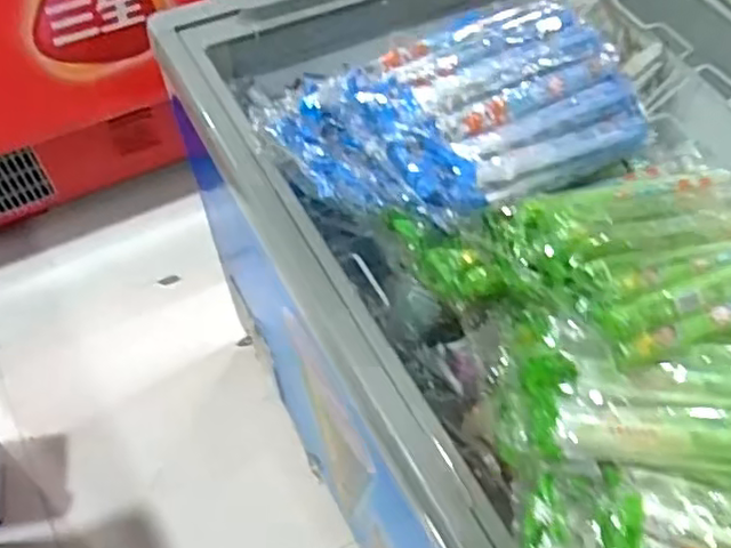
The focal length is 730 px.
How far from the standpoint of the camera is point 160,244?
1875mm

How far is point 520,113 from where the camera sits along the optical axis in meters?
0.738

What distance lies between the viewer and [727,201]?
733 millimetres

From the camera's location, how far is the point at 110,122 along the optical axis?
1.725 m

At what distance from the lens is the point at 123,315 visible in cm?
176.7

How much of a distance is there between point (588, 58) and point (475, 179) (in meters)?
0.230

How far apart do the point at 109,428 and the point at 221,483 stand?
0.283 metres

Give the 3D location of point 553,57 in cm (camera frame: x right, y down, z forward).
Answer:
(20.0, -22.7, 78.4)

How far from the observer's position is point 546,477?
602 mm

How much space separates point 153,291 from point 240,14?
3.025 feet

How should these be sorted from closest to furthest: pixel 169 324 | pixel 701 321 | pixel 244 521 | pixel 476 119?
pixel 701 321
pixel 476 119
pixel 244 521
pixel 169 324

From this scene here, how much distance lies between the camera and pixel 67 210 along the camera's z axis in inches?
75.32

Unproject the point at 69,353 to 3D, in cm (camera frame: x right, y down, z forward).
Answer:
(-66.4, 18.3, 168.9)

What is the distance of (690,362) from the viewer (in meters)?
0.591

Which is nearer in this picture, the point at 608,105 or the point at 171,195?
the point at 608,105

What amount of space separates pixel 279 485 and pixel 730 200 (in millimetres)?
1051

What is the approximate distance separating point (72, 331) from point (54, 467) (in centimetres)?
33.7

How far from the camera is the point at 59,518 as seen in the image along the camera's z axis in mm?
1410

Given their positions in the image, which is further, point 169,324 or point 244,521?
point 169,324

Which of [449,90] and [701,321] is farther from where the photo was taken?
[449,90]

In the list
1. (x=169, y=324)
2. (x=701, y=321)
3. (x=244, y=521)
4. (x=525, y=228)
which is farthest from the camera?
(x=169, y=324)

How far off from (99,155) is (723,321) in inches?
60.19

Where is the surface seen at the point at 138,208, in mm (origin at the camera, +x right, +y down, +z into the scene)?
(-566, -159, 1911)
